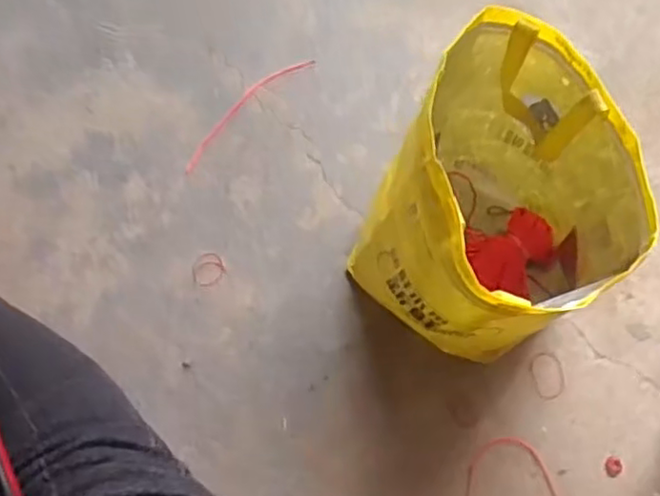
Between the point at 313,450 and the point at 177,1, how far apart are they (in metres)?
0.642

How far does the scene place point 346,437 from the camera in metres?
0.713

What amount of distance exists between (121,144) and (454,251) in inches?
19.57

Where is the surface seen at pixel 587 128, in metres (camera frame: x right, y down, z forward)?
(0.240, -0.112, 0.611)

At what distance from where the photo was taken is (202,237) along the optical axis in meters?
0.783

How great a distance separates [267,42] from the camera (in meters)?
0.916

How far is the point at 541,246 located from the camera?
0.754 metres

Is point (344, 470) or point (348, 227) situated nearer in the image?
point (344, 470)

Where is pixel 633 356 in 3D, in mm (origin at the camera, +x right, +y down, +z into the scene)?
(345, 123, 741)

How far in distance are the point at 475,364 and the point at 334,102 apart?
38.3cm

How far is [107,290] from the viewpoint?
0.760 m

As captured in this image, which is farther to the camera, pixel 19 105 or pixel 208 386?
pixel 19 105

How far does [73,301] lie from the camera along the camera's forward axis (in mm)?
749

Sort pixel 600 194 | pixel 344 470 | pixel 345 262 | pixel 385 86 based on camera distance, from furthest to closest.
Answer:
pixel 385 86 > pixel 345 262 > pixel 344 470 > pixel 600 194

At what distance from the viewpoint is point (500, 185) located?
0.790 meters

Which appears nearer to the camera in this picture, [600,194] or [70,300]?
[600,194]

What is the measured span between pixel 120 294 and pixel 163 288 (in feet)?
0.164

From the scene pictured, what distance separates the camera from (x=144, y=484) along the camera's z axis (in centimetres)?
44.0

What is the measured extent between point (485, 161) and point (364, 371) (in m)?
0.288

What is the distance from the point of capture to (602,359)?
29.35 inches

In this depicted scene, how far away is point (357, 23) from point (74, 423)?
66.1cm

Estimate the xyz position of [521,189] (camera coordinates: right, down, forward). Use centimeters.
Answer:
(22.8, -7.0, 77.8)

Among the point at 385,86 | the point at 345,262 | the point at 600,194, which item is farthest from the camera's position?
the point at 385,86
